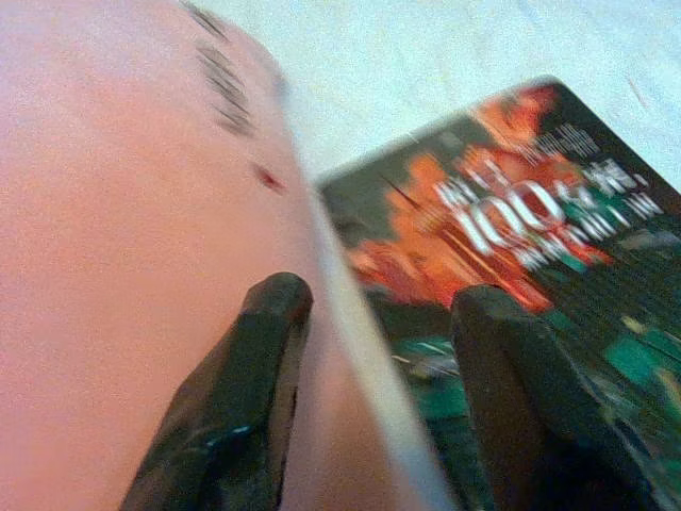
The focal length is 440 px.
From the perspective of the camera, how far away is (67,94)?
0.113 meters

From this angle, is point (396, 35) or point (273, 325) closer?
point (273, 325)

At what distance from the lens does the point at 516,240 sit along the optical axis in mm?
181

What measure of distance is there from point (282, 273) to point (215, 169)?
0.048 meters

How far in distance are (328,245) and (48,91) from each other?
116mm

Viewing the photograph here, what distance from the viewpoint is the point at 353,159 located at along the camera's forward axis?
0.747 feet

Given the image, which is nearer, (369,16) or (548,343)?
(548,343)

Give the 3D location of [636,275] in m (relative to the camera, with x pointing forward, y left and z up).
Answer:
(0.165, -0.111, -0.006)

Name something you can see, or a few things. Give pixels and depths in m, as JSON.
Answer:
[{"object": "cover", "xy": [510, 213], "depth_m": 0.188}]

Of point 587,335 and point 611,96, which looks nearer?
point 587,335

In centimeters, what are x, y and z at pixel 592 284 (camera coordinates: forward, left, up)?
(16.6, -9.5, -1.0)

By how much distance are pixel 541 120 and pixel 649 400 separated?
13.4cm

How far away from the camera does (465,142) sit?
0.701ft

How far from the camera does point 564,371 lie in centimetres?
6.6

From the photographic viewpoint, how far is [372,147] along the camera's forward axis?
0.230m

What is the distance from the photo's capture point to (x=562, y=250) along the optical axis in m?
0.175

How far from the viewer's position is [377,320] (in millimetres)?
173
